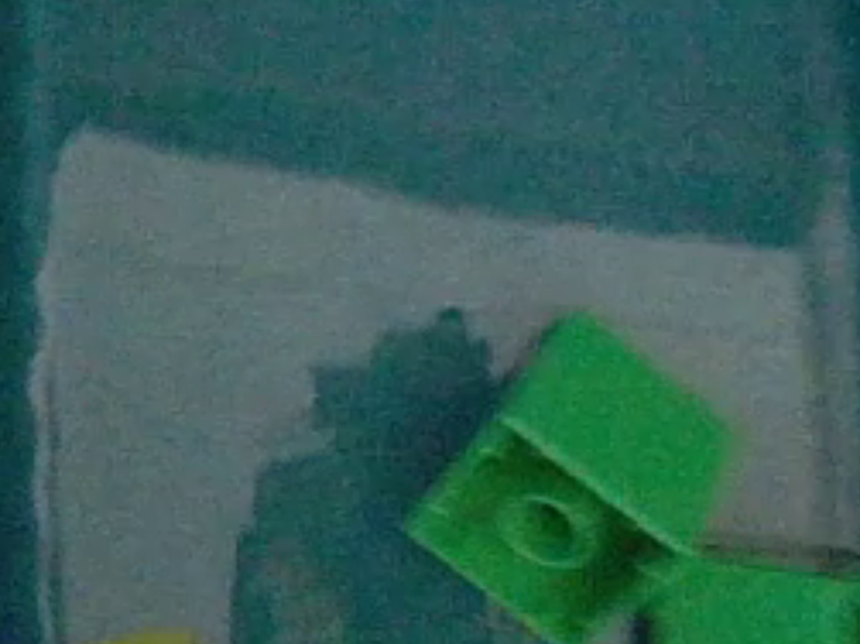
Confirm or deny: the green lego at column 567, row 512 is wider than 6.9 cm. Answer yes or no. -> No
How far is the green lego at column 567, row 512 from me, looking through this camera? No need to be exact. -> The camera is 18 cm from the green lego at column 567, row 512.
